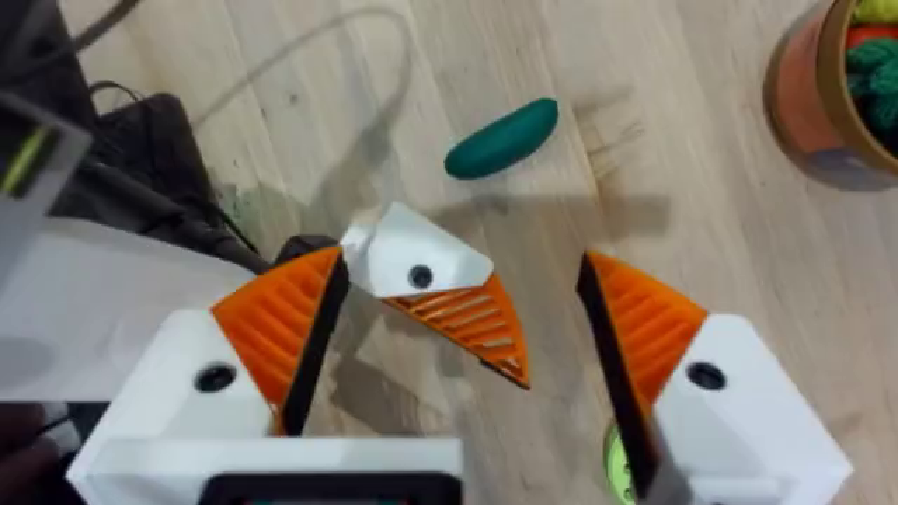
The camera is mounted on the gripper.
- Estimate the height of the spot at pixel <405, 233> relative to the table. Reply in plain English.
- Its height is 17.9 cm.
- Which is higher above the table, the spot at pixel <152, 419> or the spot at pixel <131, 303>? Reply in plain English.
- The spot at pixel <152, 419> is higher.
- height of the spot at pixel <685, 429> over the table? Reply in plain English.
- It's 31.0 cm up.
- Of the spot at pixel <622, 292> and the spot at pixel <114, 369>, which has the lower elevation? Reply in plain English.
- The spot at pixel <114, 369> is lower.
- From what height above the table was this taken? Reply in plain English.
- It's 39.4 cm up.
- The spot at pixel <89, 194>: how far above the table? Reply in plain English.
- Its height is 20.1 cm.
